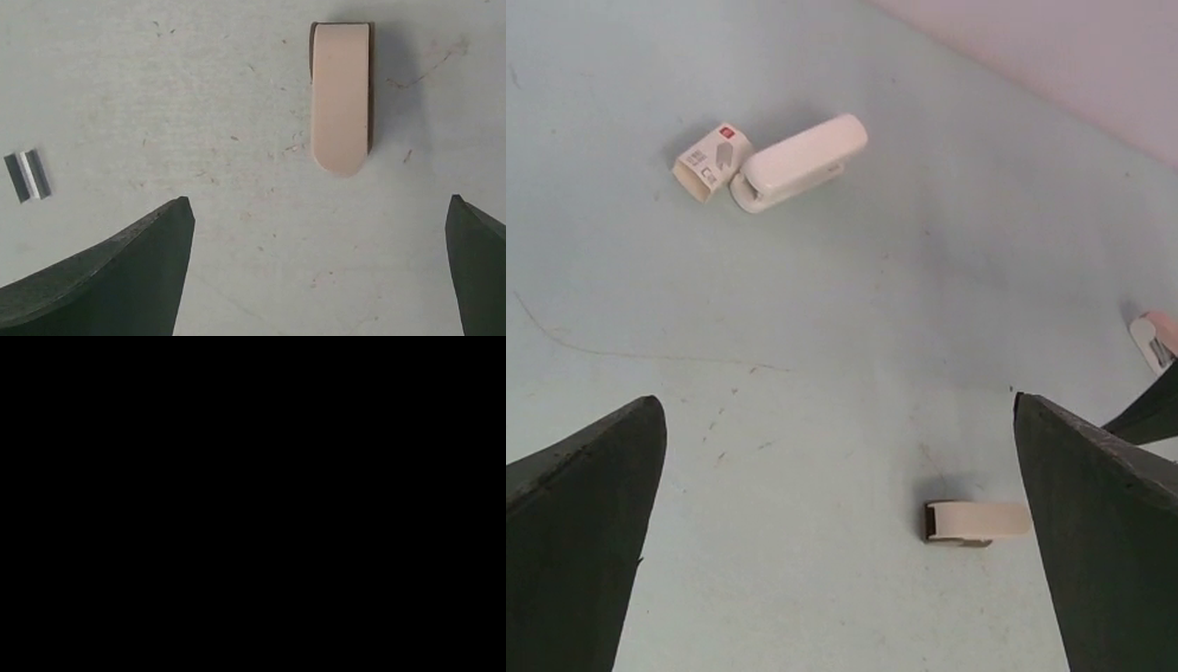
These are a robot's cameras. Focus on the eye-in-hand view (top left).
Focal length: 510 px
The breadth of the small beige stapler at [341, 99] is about 0.9 in.
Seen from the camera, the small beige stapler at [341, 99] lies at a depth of 8.0 in.
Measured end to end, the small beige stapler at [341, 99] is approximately 2.4 in.
